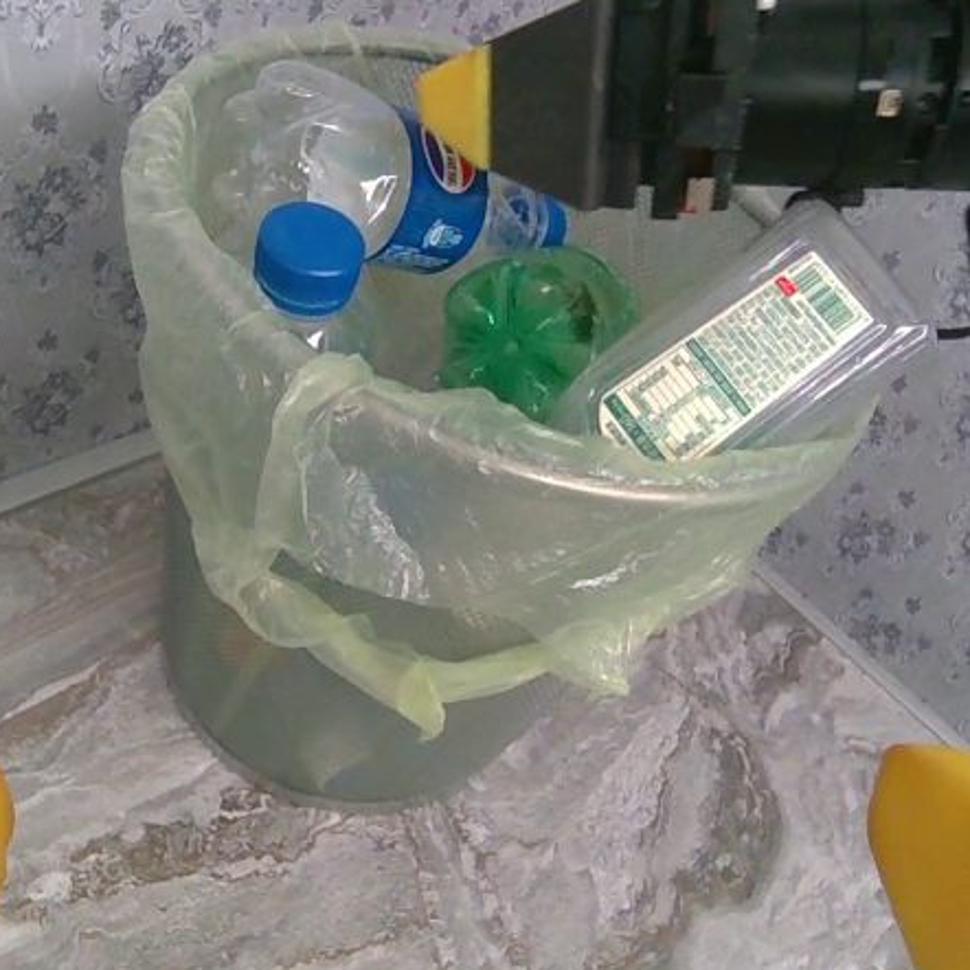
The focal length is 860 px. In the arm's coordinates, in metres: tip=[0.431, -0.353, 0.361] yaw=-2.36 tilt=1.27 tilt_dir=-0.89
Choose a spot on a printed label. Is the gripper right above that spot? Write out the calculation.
Printed label: pixel (703, 391)
Where the gripper would land: below the image
Gap right in the image ≈ 0.091 m
Gap up in the image ≈ 0.150 m
Image right, in the arm's axes = (cos(yaw), sin(yaw)) = (cos(-2.36), sin(-2.36)) = (-0.710, -0.704)
Image up, in the arm's axes = (-sin(yaw), cos(yaw)) = (0.704, -0.710)
Move = gap right × image right + gap up × image up = 0.091 × (-0.710, -0.704) + 0.150 × (0.704, -0.710) = (0.041, -0.171) m
Goal = tip + move = (0.431, -0.353) + (0.041, -0.171) = (0.472, -0.524) m
Distance to move = √(0.041² + (-0.171)²) = 0.176 m
Lined up (within 0.02 m)? 0.176 ≥ 0.02, so no
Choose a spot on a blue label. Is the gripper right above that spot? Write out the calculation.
Blue label: pixel (440, 231)
Where the gripper would land: below the image
Gap right in the image ≈ 0.020 m
Gap up in the image ≈ 0.242 m
Image right, in the arm's axes = (cos(yaw), sin(yaw)) = (cos(-2.36), sin(-2.36)) = (-0.710, -0.704)
Image up, in the arm's axes = (-sin(yaw), cos(yaw)) = (0.704, -0.710)
Move = gap right × image right + gap up × image up = 0.020 × (-0.710, -0.704) + 0.242 × (0.704, -0.710) = (0.156, -0.186) m
Goal = tip + move = (0.431, -0.353) + (0.156, -0.186) = (0.587, -0.539) m
Distance to move = √(0.156² + (-0.186)²) = 0.243 m
Lined up (within 0.02 m)? 0.243 ≥ 0.02, so no
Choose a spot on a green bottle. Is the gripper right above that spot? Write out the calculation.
Green bottle: pixel (532, 314)
Where the gripper would land: below the image
Gap right in the image ≈ 0.053 m
Gap up in the image ≈ 0.207 m
Image right, in the arm's axes = (cos(yaw), sin(yaw)) = (cos(-2.36), sin(-2.36)) = (-0.710, -0.704)
Image up, in the arm's axes = (-sin(yaw), cos(yaw)) = (0.704, -0.710)
Move = gap right × image right + gap up × image up = 0.053 × (-0.710, -0.704) + 0.207 × (0.704, -0.710) = (0.108, -0.184) m
Goal = tip + move = (0.431, -0.353) + (0.108, -0.184) = (0.539, -0.537) m
Distance to move = √(0.108² + (-0.184)²) = 0.213 m
Lined up (within 0.02 m)? 0.213 ≥ 0.02, so no
